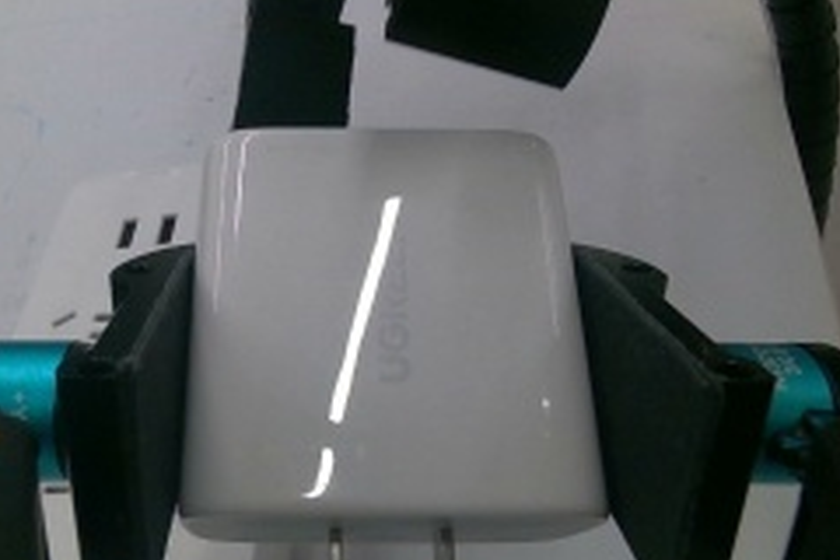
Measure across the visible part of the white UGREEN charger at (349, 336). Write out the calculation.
Real span: about 4.1 cm
Opposite edges: (194, 336), (582, 336)
Span in the image = 582 - 194 = 388 px
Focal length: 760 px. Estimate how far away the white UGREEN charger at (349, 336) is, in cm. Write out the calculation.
Depth = focal length * real span / span in the image = 760 * 4.1 / 388 = 8.0 cm
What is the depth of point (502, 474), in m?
0.074
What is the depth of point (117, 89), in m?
0.363
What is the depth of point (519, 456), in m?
0.075
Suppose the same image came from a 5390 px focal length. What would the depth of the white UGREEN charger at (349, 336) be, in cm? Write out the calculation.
Depth = focal length * real span / span in the image = 5390 * 4.1 / 388 = 57.0 cm
